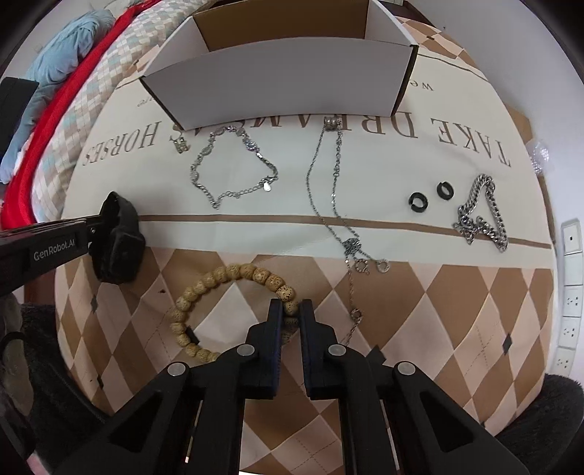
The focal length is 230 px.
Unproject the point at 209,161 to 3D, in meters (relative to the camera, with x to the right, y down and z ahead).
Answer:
(-0.061, -0.066, 0.154)

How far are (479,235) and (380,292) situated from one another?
9.3 cm

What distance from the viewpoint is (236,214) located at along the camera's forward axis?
14.4cm

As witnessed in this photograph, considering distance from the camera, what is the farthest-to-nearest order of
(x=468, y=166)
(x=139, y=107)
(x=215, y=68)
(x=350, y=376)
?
(x=139, y=107)
(x=468, y=166)
(x=215, y=68)
(x=350, y=376)

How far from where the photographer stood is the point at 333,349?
75 mm

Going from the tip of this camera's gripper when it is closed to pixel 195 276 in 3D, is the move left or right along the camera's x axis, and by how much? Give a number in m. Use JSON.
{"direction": "left", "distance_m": 0.064}

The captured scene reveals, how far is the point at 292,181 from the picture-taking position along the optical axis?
0.143 metres

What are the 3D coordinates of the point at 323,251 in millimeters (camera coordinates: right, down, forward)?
(20, 2, 134)

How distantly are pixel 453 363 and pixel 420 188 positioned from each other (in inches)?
4.95

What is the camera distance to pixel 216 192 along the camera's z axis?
14.8cm

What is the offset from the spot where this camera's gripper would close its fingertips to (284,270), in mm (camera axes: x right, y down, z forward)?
(-4, -23, 5)

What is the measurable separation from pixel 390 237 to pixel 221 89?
0.153 meters

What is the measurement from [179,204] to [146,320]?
0.092 metres

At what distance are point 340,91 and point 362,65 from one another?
29 millimetres

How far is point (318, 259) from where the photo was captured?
5.24 inches

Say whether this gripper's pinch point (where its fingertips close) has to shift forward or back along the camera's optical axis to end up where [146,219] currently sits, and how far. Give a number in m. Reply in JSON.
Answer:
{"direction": "forward", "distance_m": 0.023}

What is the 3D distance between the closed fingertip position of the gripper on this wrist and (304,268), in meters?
0.026

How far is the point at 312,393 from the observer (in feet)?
0.209

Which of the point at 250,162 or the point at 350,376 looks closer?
the point at 350,376

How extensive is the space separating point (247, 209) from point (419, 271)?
0.386 ft

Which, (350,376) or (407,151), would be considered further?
(407,151)

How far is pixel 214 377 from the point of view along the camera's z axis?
0.200 feet

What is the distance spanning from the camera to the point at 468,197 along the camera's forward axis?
12.8cm

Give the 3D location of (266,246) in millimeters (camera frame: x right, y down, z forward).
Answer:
(-14, -1, 138)

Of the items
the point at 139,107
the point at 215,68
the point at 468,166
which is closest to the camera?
the point at 215,68

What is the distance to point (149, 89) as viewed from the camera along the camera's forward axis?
10.9 cm

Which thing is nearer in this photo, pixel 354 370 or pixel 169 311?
pixel 354 370
